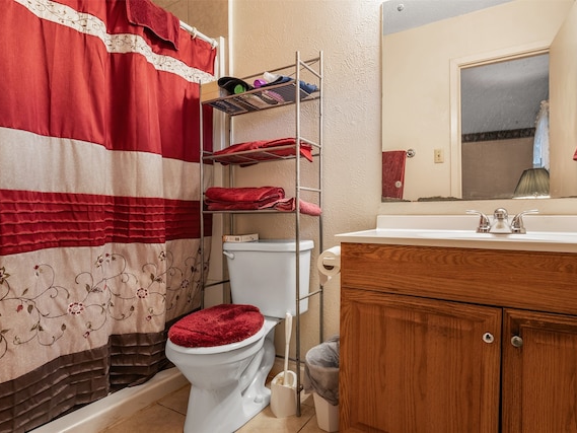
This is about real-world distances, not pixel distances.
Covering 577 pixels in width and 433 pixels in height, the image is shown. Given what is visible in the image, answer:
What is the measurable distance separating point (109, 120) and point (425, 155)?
53.1 inches

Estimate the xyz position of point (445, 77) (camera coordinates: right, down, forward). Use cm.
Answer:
(66, -58, 142)

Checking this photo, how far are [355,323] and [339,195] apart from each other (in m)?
0.70

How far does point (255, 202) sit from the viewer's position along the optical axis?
4.94 ft

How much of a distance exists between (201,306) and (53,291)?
0.78 metres

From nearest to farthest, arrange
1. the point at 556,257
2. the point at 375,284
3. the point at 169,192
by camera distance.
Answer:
the point at 556,257, the point at 375,284, the point at 169,192

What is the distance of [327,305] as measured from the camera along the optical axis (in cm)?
169

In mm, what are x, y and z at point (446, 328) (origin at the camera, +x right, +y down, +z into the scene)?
(456, 322, 983)

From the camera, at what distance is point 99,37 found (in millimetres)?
1325

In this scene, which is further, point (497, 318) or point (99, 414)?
point (99, 414)

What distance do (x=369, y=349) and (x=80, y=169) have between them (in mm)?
1219

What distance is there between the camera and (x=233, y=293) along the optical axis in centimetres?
165

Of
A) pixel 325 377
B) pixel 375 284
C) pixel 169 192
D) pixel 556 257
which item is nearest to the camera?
pixel 556 257

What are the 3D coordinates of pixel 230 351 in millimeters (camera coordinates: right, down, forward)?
(-206, 481, 1206)

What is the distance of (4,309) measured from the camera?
3.46 feet

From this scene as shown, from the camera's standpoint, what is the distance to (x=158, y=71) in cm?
160

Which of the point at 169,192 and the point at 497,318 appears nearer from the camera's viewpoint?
the point at 497,318

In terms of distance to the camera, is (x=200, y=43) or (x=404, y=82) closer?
(x=404, y=82)

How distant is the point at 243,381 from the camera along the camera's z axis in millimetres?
1424

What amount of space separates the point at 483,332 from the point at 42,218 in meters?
1.45

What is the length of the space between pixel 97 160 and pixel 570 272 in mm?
1557

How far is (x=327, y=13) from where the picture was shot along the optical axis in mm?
1667

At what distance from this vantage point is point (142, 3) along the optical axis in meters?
1.45
